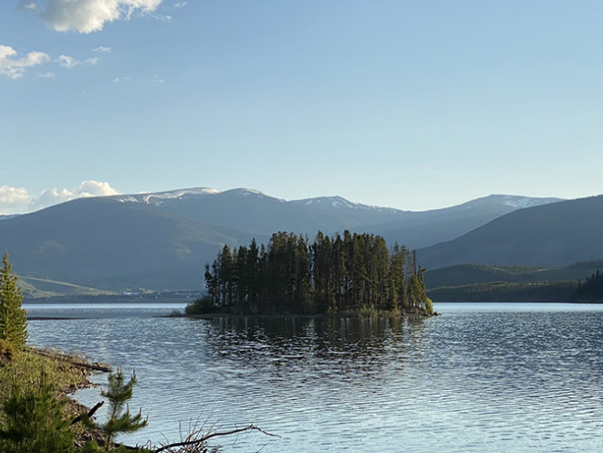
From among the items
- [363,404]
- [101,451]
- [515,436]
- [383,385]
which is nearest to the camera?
[101,451]

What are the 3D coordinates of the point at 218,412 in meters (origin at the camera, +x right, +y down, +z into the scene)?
(-4.97, 11.12, 46.19)

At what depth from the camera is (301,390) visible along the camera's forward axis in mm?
55911

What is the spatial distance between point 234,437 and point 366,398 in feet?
48.7

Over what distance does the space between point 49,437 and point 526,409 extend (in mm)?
34990

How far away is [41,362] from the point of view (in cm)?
5734

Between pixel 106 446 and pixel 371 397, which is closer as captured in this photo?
pixel 106 446

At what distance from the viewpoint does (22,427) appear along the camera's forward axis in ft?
59.7

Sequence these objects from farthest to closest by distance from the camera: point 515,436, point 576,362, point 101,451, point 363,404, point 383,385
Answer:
point 576,362 → point 383,385 → point 363,404 → point 515,436 → point 101,451

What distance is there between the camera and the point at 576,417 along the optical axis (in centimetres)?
4353

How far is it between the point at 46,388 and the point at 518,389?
43226 millimetres

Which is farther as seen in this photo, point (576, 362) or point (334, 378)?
point (576, 362)

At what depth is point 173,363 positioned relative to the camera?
3038 inches

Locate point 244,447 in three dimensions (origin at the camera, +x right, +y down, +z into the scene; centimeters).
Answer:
(-269, 1054, 3672)

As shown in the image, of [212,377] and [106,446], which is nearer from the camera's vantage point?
[106,446]

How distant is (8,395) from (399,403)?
24.0m

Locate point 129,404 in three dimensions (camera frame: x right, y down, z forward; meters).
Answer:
(-10.68, 11.06, 48.11)

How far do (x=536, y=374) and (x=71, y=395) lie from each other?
3729 centimetres

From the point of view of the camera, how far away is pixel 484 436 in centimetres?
3892

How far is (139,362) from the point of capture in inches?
3084

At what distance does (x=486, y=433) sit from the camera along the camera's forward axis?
39.5 metres

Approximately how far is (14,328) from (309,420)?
28.9 meters

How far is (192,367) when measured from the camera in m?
72.6
